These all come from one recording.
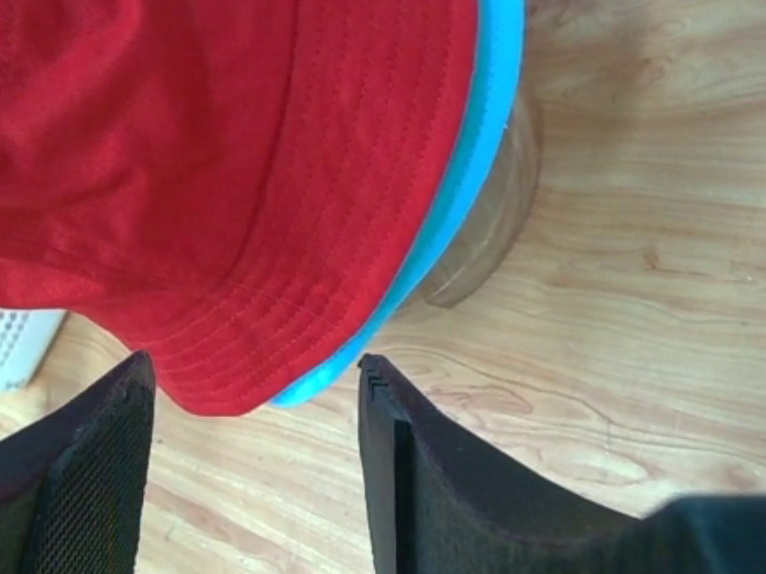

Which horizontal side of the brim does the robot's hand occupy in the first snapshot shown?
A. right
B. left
A
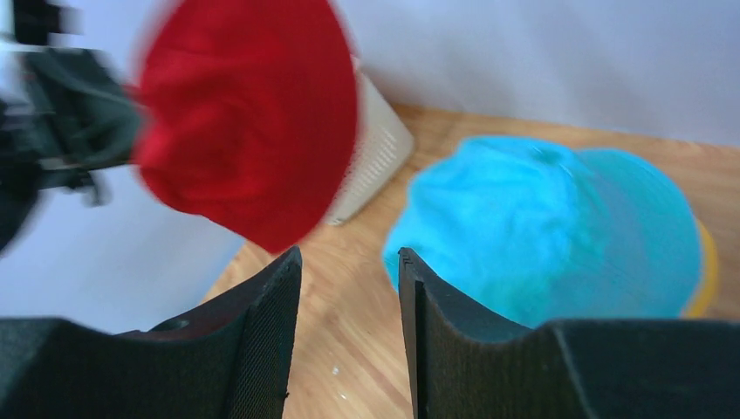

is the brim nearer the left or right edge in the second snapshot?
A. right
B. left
A
